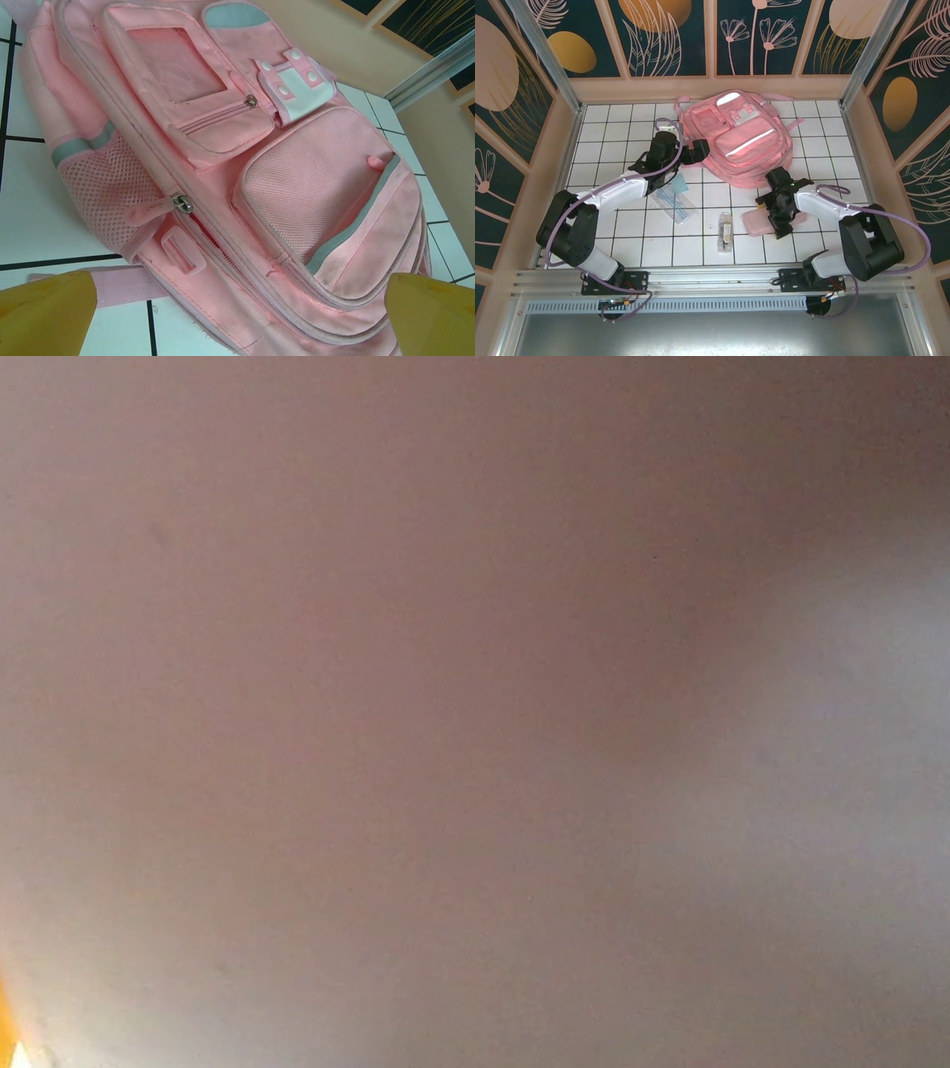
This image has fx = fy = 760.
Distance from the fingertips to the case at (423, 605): 5 cm.
